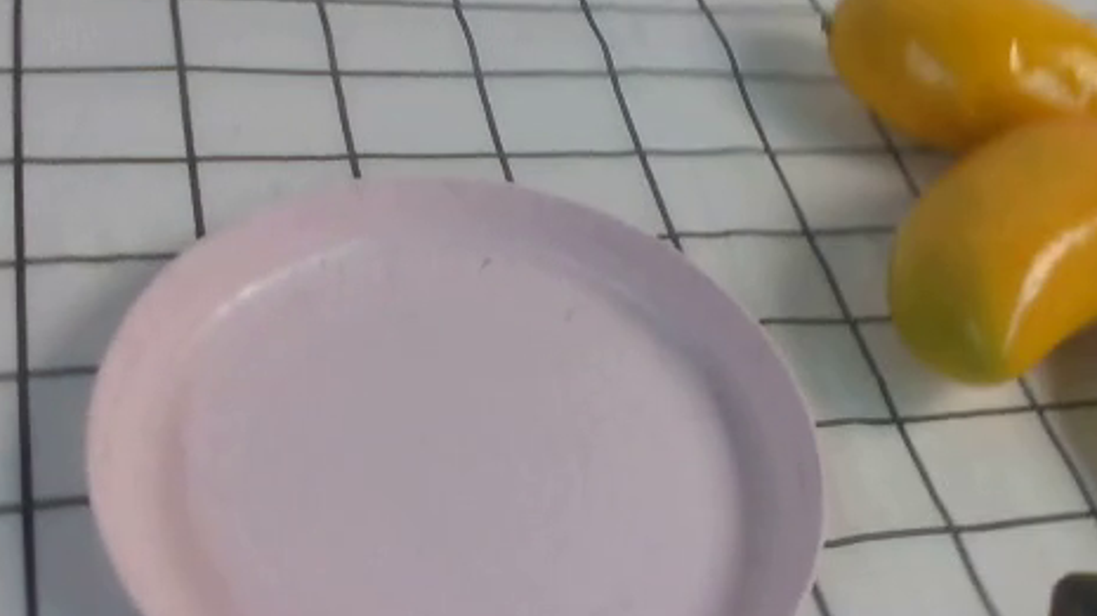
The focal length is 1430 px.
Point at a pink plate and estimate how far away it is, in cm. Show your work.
Location: (449, 475)
Opposite edges: (88, 481), (819, 481)
Apparent size = 819 - 88 = 731 px
Physical size ≈ 18.5 cm
Distance = focal length · physical size / apparent size = 1430 · 18.5 / 731 = 36.2 cm
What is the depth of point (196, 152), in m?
0.441
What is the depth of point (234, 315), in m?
0.396
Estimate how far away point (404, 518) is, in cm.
36.9
